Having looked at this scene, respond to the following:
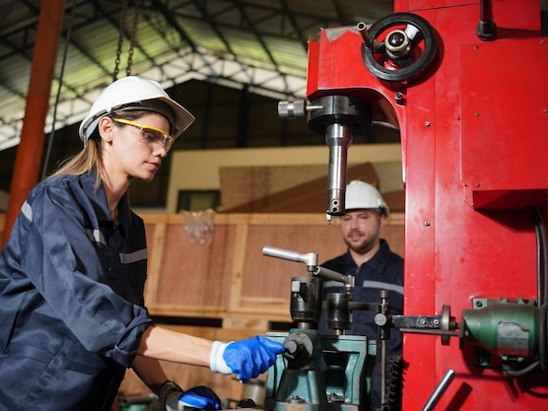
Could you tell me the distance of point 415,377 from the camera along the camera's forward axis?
127cm

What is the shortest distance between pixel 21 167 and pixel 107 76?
819cm

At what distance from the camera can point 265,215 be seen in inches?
160

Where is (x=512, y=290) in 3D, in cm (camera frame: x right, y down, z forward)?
(52, 19, 126)

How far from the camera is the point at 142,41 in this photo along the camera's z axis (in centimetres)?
1135

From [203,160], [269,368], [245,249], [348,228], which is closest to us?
[269,368]

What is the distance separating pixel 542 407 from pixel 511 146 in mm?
546

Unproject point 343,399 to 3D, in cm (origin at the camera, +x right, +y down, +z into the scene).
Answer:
(16, 44, 131)

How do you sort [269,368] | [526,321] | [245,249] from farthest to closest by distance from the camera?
[245,249] → [269,368] → [526,321]

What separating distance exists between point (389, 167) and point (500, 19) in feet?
10.00

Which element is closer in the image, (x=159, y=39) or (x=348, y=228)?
(x=348, y=228)

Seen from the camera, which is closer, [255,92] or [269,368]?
[269,368]

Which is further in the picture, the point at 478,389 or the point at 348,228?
the point at 348,228

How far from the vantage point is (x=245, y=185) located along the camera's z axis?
490 cm

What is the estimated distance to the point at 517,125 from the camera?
1.22 meters

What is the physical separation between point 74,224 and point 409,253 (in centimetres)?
80

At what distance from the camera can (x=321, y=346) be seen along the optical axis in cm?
131

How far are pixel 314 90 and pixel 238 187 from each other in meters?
3.47

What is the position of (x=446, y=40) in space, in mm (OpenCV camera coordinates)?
(418, -397, 1385)

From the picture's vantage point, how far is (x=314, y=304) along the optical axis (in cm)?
131

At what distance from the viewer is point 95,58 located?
11.0m

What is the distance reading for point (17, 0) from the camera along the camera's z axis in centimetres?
858

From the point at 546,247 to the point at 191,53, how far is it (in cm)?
1232
